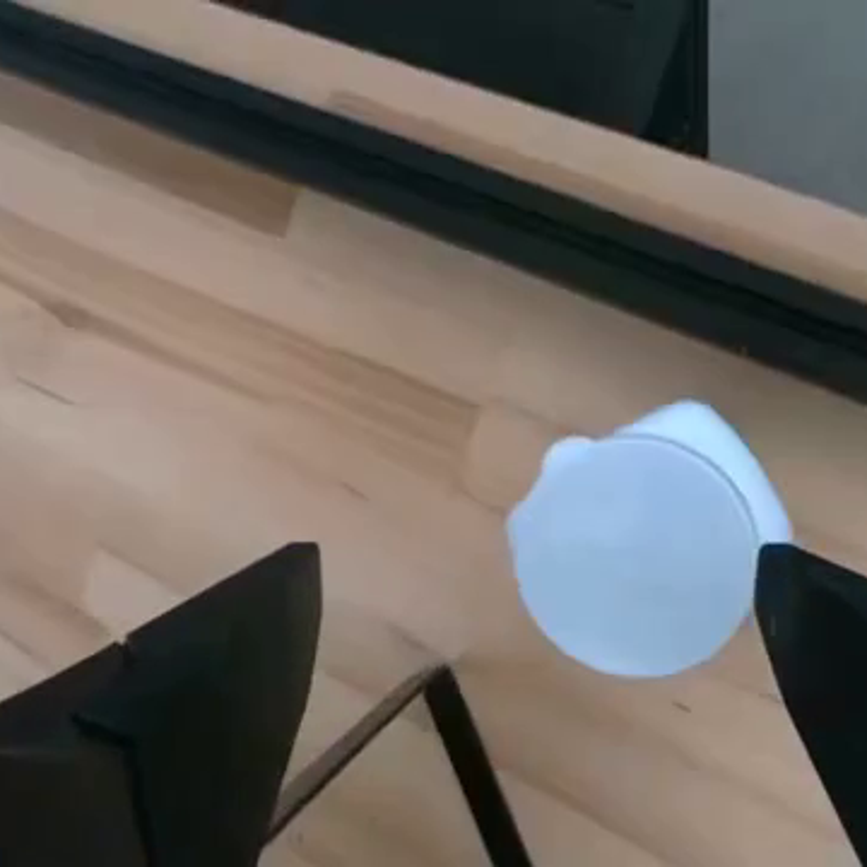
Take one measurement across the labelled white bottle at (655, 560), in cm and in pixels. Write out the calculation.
Physical span ≈ 3.9 cm
Opposite edges: (615, 433), (689, 665)
Apparent span = √((689 − 615)² + (665 − 433)²) = 244 px
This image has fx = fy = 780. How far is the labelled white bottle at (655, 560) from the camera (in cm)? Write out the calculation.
Depth = focal length × physical span ÷ apparent span = 780 × 3.9 ÷ 244 = 12.5 cm
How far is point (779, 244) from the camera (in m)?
0.186
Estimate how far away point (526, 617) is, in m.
0.214
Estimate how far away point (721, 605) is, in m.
0.119
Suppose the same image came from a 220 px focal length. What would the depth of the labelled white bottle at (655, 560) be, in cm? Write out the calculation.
Depth = focal length × physical span ÷ apparent span = 220 × 3.9 ÷ 244 = 3.5 cm
